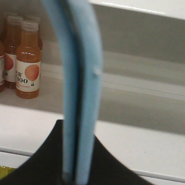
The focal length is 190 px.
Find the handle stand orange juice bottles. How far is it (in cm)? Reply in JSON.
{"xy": [27, 61], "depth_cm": 49.5}
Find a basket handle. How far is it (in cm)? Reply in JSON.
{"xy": [80, 85], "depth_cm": 7.1}
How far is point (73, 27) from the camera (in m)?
0.069
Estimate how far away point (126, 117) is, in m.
0.537
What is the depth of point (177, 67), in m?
0.648
